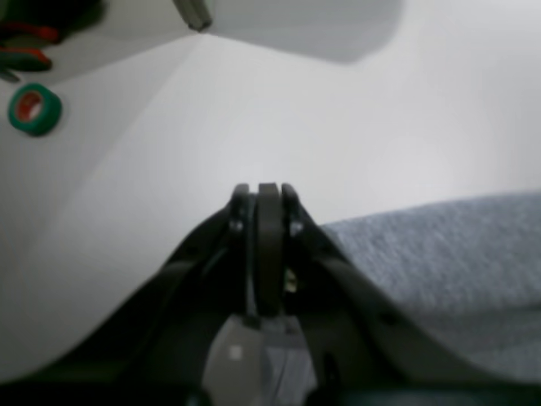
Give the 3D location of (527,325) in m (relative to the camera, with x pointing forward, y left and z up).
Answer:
(0.200, -0.166, -0.079)

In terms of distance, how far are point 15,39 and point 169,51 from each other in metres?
0.26

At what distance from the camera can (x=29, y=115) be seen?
0.35m

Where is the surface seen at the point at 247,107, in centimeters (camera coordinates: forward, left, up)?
(28.4, 2.2, 8.8)

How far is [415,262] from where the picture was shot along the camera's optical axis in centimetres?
22.4

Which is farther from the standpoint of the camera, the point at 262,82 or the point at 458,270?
the point at 262,82

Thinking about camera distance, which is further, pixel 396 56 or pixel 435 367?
pixel 396 56

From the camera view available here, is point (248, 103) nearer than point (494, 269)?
No

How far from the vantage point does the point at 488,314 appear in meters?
0.21

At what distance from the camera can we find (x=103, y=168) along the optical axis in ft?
1.03

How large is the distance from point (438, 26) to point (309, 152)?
146 mm

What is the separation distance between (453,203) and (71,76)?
419 mm

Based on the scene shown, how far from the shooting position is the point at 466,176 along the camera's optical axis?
0.23 meters

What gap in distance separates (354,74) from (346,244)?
0.14 metres

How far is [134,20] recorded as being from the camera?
0.35m

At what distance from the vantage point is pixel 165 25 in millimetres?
334

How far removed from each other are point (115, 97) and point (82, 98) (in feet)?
0.16

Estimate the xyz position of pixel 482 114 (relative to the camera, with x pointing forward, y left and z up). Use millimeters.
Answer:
(233, -158, 66)

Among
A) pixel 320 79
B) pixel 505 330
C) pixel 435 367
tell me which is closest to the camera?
pixel 435 367

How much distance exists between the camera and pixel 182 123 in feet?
0.98

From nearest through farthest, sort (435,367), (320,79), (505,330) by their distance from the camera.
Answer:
(435,367)
(505,330)
(320,79)

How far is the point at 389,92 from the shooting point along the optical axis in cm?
25.3

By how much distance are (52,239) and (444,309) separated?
1.195 ft
